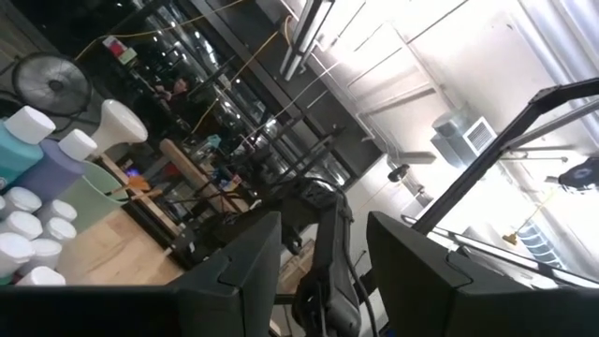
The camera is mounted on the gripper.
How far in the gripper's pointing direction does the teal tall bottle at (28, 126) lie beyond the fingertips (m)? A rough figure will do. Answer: 0.16 metres
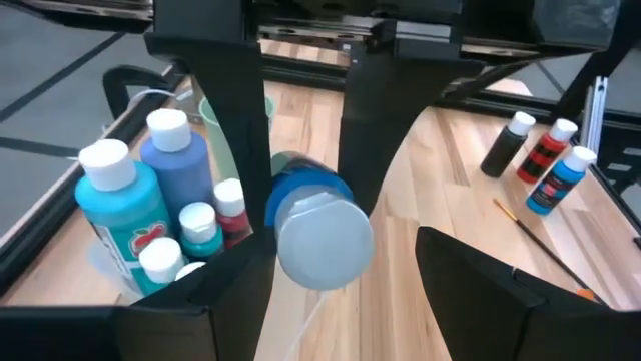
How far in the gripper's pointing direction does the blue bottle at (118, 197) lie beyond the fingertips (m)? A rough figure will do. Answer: 0.10 metres
